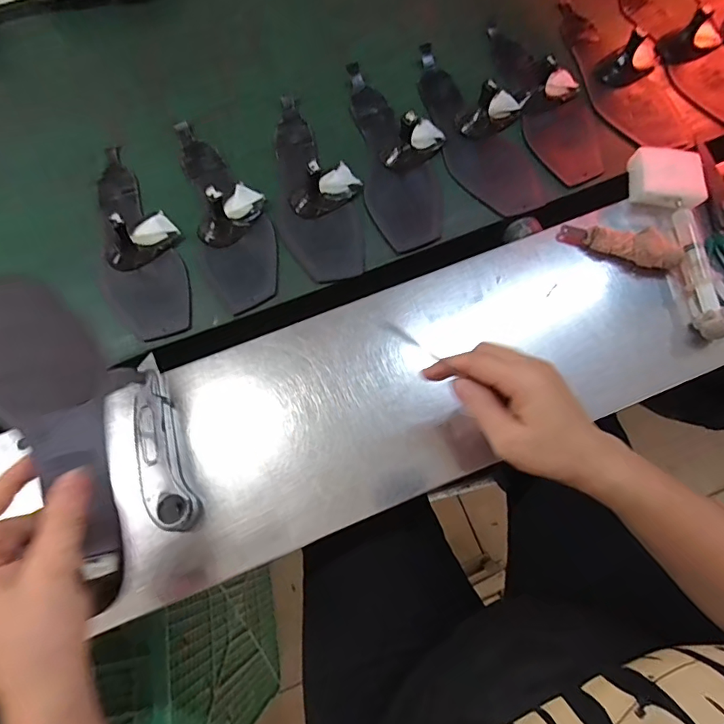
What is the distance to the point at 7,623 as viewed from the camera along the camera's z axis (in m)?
0.266

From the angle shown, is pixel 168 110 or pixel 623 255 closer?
pixel 623 255

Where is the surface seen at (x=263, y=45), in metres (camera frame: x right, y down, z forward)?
(-0.131, -0.422, 0.633)

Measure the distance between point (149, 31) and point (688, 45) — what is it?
0.726 metres

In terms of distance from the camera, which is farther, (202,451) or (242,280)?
(242,280)

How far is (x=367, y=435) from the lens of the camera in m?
0.438

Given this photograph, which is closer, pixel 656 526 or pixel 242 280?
pixel 656 526

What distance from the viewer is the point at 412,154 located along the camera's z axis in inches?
21.57

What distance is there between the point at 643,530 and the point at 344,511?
234mm

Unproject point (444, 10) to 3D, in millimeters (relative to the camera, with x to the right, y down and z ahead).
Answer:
(116, -492, 652)

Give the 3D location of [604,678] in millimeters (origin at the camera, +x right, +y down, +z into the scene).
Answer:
(132, 172, 256)

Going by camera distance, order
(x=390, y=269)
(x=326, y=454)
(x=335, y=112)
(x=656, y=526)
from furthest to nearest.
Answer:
(x=335, y=112) > (x=390, y=269) > (x=326, y=454) > (x=656, y=526)

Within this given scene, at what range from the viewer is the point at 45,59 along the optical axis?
656mm

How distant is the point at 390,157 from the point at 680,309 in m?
0.355

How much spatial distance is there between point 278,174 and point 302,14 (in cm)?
26.1

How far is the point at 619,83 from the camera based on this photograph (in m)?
0.573

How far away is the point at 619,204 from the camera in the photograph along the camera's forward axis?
1.627 feet

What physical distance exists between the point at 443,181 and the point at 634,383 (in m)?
0.303

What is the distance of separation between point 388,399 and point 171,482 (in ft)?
0.658

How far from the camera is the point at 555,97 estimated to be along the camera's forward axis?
1.884ft

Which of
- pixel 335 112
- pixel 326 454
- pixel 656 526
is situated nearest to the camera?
pixel 656 526

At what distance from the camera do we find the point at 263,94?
59.8cm

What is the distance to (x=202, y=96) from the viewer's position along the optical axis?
0.611 meters
